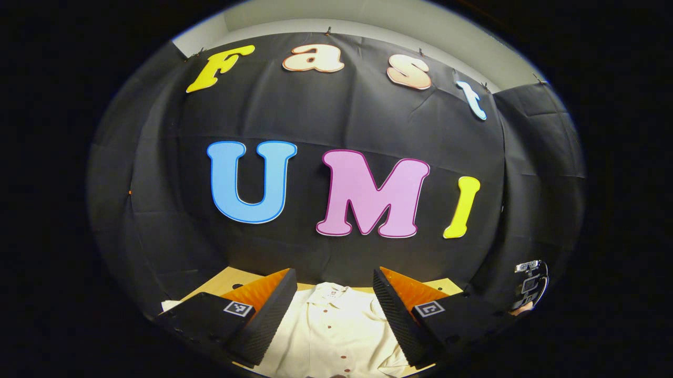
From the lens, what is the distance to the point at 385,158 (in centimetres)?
50.9

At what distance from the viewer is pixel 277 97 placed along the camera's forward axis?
1.539 feet

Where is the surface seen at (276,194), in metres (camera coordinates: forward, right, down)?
(0.520, -0.192, 0.005)

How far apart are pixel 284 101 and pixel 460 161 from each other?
0.707 meters

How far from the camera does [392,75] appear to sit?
48.4cm

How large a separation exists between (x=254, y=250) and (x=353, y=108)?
2.307ft

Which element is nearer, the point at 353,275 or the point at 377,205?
the point at 377,205

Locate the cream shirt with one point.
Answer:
(330,335)

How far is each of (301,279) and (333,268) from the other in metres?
0.168

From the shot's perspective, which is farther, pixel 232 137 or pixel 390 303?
pixel 232 137

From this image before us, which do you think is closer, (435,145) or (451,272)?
(435,145)

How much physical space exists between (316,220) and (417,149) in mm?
442

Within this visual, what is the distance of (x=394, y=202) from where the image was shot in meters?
0.528

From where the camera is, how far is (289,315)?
41.3cm

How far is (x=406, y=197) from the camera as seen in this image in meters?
0.527

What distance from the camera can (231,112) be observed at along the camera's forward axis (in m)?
0.457

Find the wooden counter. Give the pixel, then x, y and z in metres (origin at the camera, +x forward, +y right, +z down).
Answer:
(221, 281), at (0.503, -0.497, 0.437)

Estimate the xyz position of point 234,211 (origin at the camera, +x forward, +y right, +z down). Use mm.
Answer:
(520, -365, 76)

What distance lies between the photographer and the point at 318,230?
54.8 centimetres
